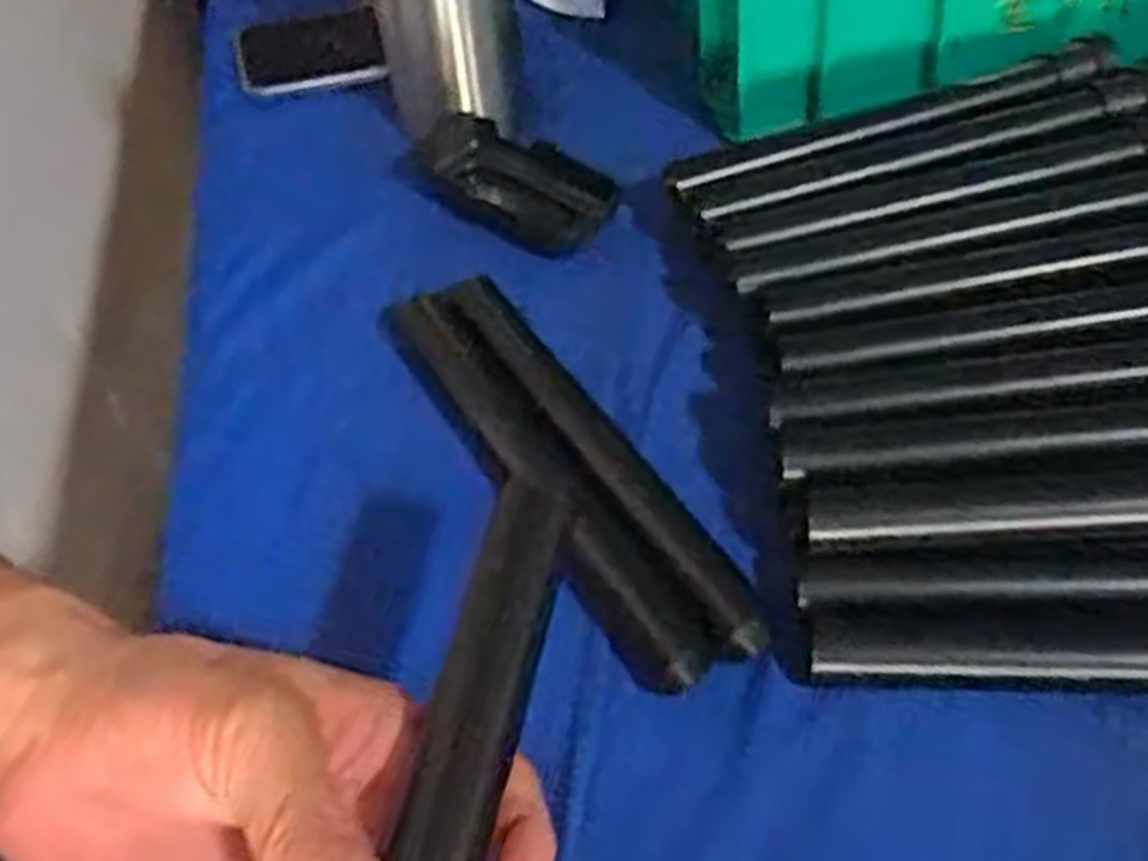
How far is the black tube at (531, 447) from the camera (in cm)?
47.5
